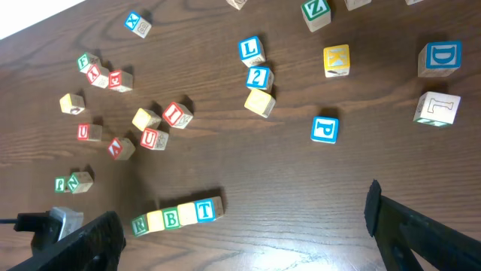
If the robot collected items in top-down order as shown in the photo, which of the blue-framed cube at (325, 131) or the yellow block at (186, 209) would be collected later?
[1] the blue-framed cube
[2] the yellow block
2
If someone viewed this photo upside down, would the blue-framed cube at (325, 131) look higher than the yellow block at (186, 209) to them?
[1] yes
[2] no
2
If a robot that mixes up left and right were told to grab the one on the right in this view, which of the yellow cube at (336, 59) or the yellow block at (186, 209) would it grab?
[1] the yellow cube
[2] the yellow block
2
